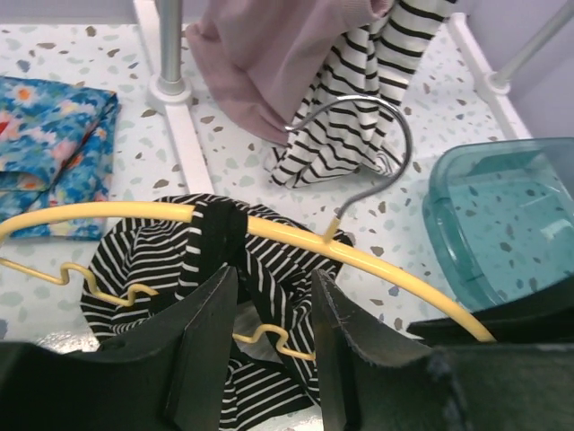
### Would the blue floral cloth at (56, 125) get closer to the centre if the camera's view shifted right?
no

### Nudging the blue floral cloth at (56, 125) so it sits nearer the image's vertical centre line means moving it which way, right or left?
right

